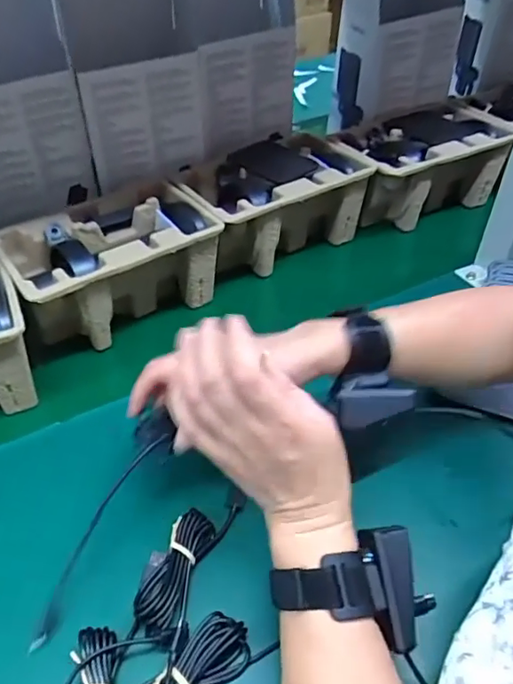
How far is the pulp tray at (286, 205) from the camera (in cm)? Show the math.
Endpoints: (221, 235), (374, 168)
Actual span ≈ 21.5 cm
Span in the image = sqrt((374 - 221)^2 + (235 - 168)^2) = 167 px
Focal length ≈ 540 px
Distance from the camera = focal length * actual span / span in the image = 540 * 21.5 / 167 = 69.5 cm
